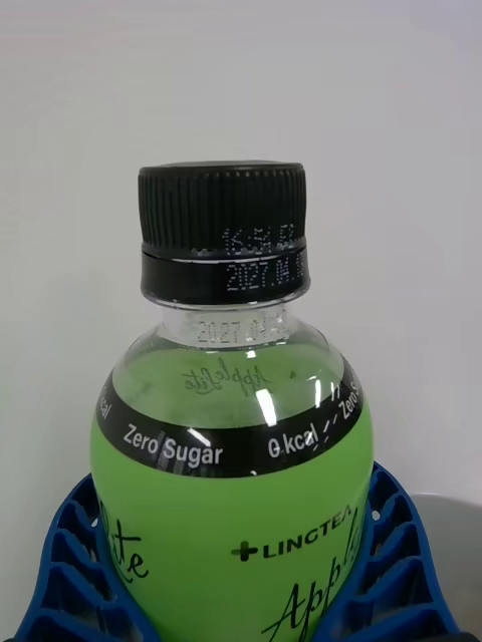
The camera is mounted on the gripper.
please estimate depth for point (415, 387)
35.0 cm.
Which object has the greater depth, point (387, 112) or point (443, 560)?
Point (443, 560).
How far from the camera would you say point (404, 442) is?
36.4 cm.
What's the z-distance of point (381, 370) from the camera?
32.3 cm.
